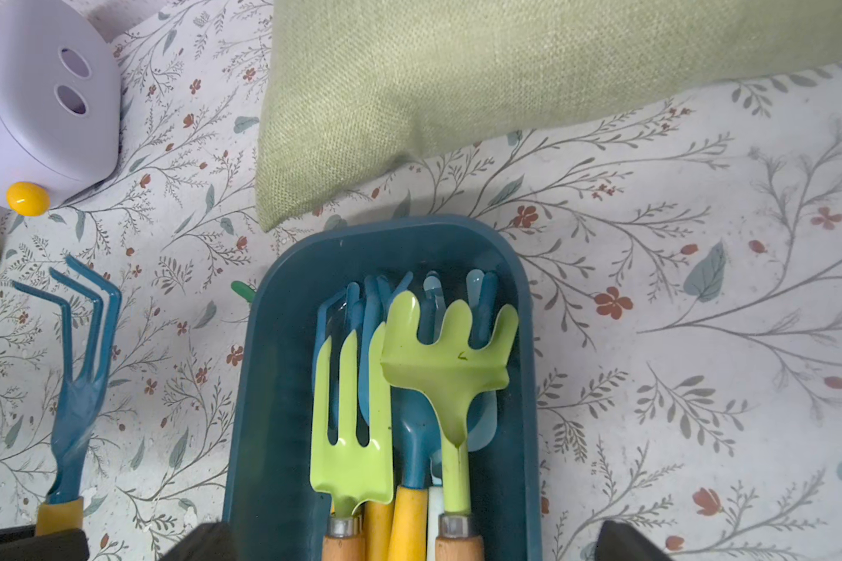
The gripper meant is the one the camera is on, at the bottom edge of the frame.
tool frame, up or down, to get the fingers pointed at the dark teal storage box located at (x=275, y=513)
Shift down.
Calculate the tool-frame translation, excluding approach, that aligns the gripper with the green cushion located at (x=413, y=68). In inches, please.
It's 0.1 in left and 4.2 in up in the gripper's frame.
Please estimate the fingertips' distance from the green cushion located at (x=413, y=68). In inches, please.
About 7.5 in straight-line.
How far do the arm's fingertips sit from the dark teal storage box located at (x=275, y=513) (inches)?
Close to 7.0 in.
